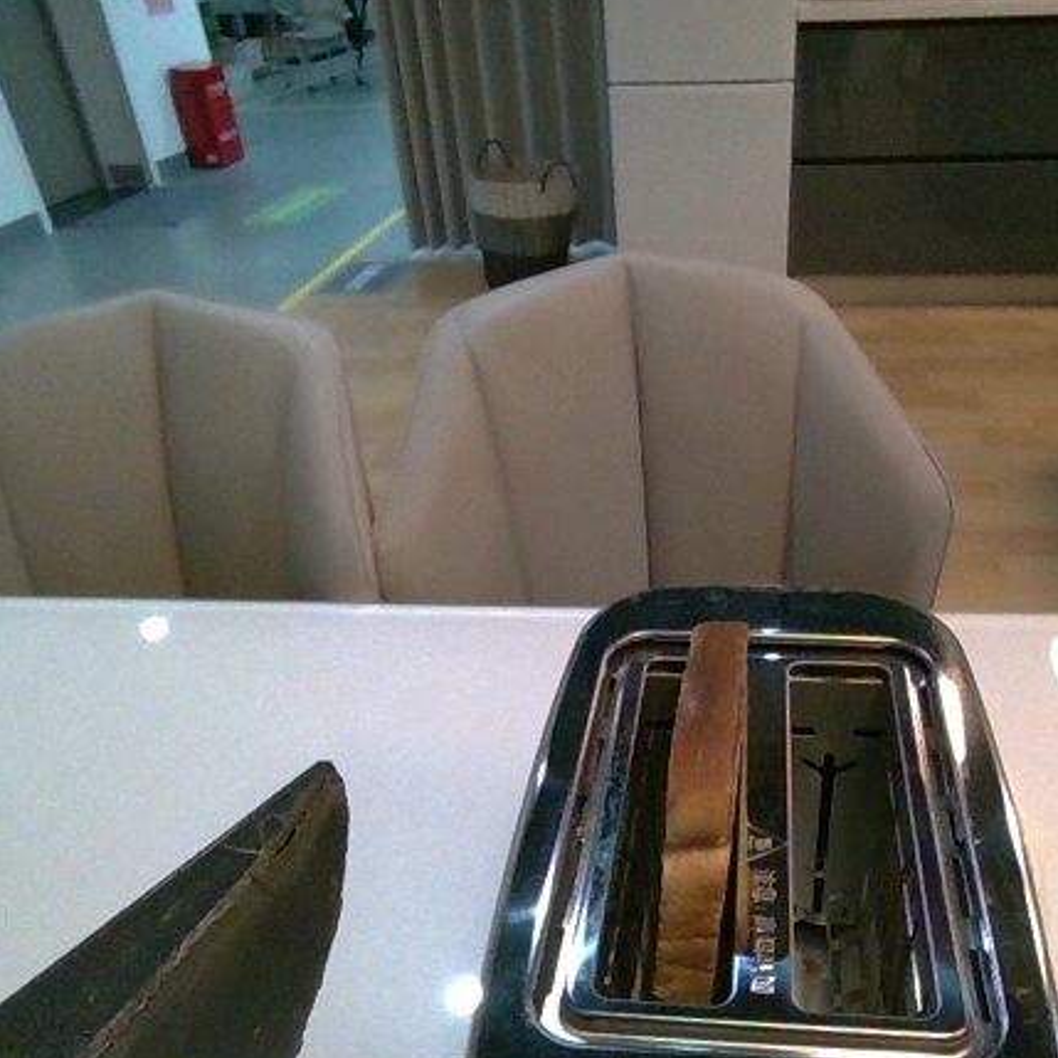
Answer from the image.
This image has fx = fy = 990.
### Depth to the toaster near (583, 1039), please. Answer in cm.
Its depth is about 24.6 cm.

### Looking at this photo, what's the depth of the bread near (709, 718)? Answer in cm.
I'd estimate 29.5 cm.

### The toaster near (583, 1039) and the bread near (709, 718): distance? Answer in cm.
About 9.5 cm.

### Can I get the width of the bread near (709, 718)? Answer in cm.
I'd estimate 2.0 cm.

